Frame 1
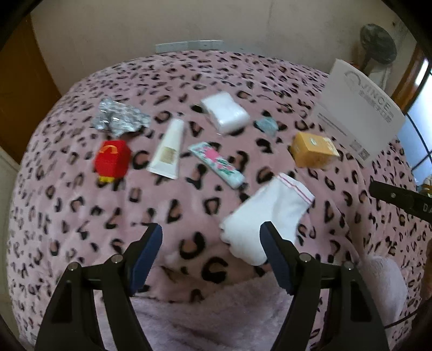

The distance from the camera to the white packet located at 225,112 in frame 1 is 27.5 cm.
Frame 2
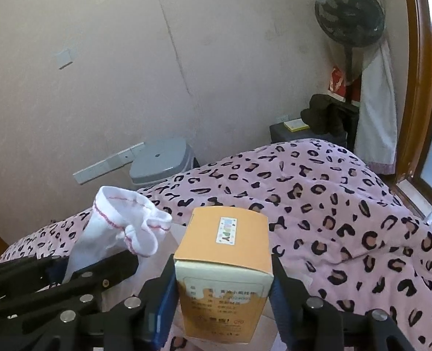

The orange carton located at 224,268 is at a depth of 9.0 cm.
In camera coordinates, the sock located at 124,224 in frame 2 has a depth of 12.9 cm.
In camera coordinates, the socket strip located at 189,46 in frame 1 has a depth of 92.7 cm.
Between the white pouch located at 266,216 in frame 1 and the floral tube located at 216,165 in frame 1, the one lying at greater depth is the floral tube.
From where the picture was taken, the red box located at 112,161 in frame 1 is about 21.9 cm away.
